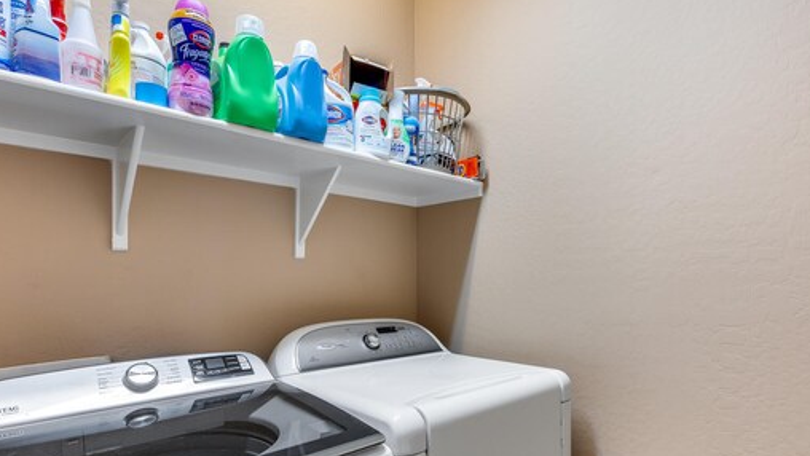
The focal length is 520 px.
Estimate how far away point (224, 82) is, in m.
1.227
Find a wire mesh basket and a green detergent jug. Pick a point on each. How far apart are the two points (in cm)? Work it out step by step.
Wire mesh basket: at (436, 125), depth ≈ 172.2 cm
Green detergent jug: at (246, 78), depth ≈ 122.7 cm
Difference across the image ≈ 48.5 cm
Depth difference = 172.2 - 122.7 = 49.5 cm
Distance = √(difference across the image² + depth difference²) = √(48.5² + 49.5²) = 69.3 cm
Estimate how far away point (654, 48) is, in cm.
138.6
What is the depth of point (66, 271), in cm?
128.7
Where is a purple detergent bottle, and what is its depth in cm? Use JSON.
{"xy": [190, 58], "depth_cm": 118.8}
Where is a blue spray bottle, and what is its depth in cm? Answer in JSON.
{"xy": [37, 31], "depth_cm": 103.3}
